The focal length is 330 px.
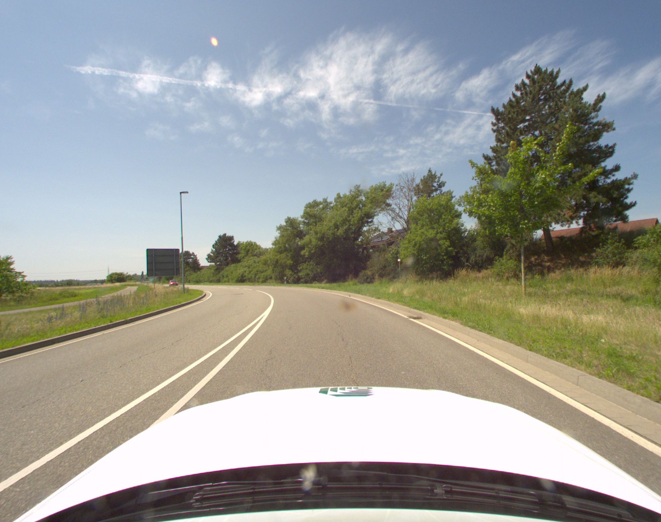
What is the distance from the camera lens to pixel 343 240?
121ft

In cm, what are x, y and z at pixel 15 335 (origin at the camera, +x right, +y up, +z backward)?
(-865, -202, -930)

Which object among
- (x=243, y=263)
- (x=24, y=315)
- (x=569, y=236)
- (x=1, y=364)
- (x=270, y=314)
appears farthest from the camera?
(x=243, y=263)

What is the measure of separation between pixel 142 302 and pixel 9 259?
21.1 meters

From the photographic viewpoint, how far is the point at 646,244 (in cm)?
1562

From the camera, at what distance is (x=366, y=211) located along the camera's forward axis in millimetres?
37903

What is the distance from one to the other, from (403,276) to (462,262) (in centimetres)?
565

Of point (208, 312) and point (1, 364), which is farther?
point (208, 312)

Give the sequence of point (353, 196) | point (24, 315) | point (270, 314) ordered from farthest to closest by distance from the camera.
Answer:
point (353, 196) → point (24, 315) → point (270, 314)

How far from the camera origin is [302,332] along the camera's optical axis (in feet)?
25.9

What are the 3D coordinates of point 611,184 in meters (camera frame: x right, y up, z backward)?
(15.36, 4.13, -17.42)

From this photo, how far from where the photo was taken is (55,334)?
922 cm

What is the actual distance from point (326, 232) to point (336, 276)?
5.55 m

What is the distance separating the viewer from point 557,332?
622 cm

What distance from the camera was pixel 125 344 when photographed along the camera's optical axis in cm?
786

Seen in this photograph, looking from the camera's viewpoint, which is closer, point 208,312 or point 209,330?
point 209,330

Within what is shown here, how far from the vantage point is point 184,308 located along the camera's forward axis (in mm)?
16438

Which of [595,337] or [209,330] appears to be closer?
[595,337]

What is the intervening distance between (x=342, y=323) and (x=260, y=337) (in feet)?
8.01

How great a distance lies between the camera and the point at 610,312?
6286mm

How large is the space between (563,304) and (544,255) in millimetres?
15385

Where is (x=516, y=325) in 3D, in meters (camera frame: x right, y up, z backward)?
(4.08, -1.40, -7.02)

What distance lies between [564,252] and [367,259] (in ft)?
69.7
